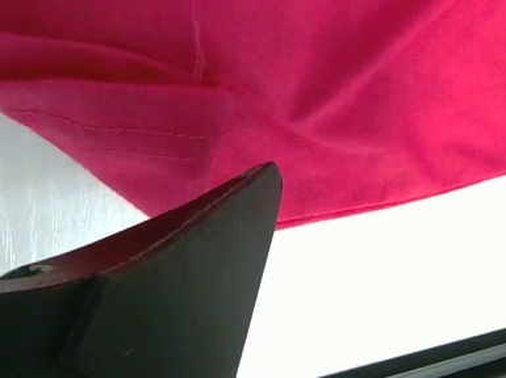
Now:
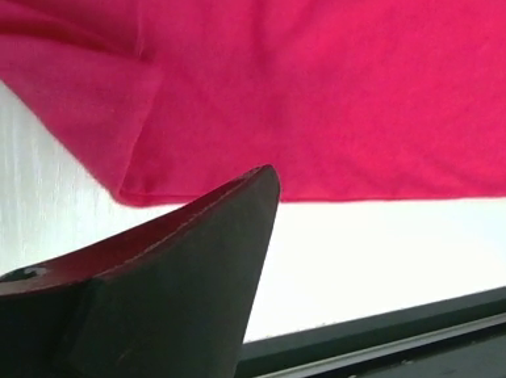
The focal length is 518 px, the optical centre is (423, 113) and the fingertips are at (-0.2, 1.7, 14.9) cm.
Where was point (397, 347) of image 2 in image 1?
[434, 372]
